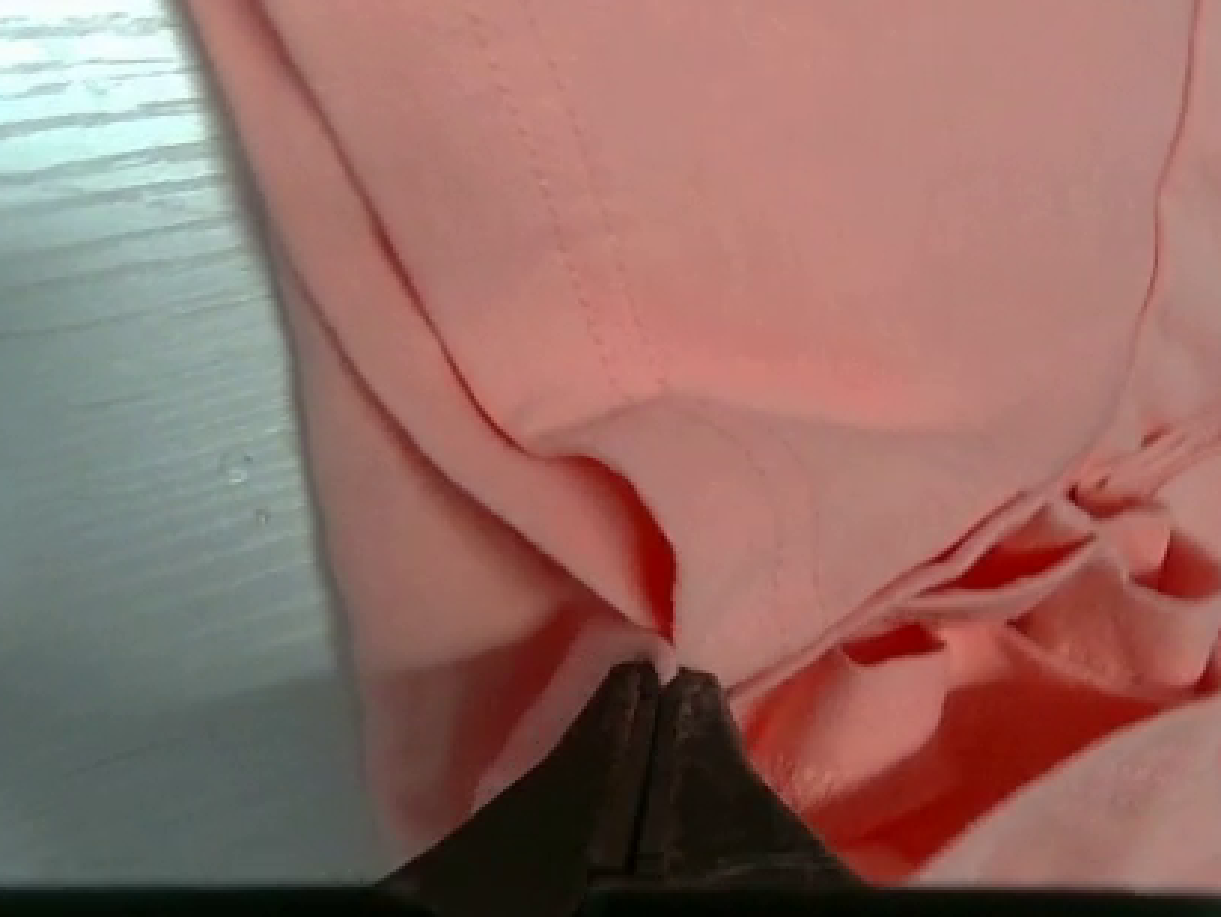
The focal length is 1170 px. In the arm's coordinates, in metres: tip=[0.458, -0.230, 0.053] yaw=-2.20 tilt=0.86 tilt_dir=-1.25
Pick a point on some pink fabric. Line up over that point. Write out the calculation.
Pink fabric: at (811, 242)
Spot straight below the gripper: (562, 642)
Offset right in the image ≈ 0.044 m
Offset up in the image ≈ 0.058 m
Image right, in the arm's axes = (cos(yaw), sin(yaw)) = (cos(-2.20), sin(-2.20)) = (-0.589, -0.808)
Image up, in the arm's axes = (-sin(yaw), cos(yaw)) = (0.808, -0.589)
Move = offset right * image right + offset up * image up = 0.044 * (-0.589, -0.808) + 0.058 * (0.808, -0.589) = (0.021, -0.070) m
New position = tip + move = (0.458, -0.230) + (0.021, -0.070) = (0.479, -0.300) m
Distance to move = sqrt(0.021^2 + (-0.070)^2) = 0.073 m
Lined up before the move (within 0.02 m)? 0.073 >= 0.02, so no
